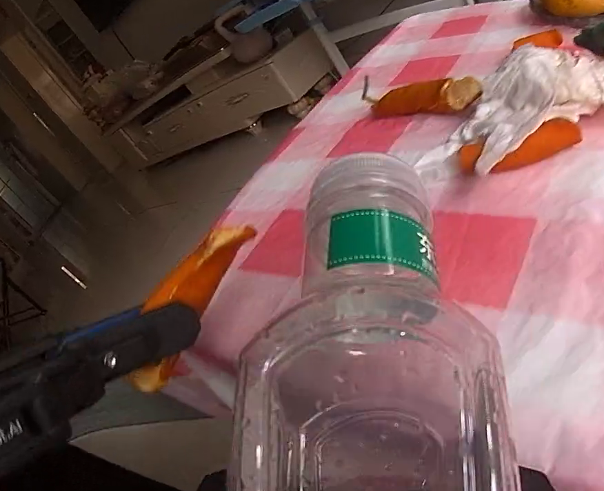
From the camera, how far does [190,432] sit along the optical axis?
47.4cm

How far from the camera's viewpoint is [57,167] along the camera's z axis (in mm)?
4057

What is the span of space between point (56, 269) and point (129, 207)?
1012 mm

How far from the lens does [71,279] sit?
2.345 m

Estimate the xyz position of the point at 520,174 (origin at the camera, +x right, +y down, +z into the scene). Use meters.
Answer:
(0.106, -0.039, 0.190)

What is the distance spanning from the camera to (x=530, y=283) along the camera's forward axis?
0.144 metres

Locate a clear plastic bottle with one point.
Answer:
[376,489]

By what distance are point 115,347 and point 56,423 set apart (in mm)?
38

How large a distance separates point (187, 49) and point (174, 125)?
477mm

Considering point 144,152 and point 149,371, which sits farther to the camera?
point 144,152

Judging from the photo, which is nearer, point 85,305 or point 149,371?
point 149,371

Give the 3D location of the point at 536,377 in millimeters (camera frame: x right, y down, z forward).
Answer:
(75, 41, 116)

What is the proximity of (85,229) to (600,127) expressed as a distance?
334.6 cm

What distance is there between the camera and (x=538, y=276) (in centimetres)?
14.3

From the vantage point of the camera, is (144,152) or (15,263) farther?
(15,263)

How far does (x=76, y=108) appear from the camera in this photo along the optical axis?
3.401 m

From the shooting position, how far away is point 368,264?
0.111 m

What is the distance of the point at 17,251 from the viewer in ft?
13.390
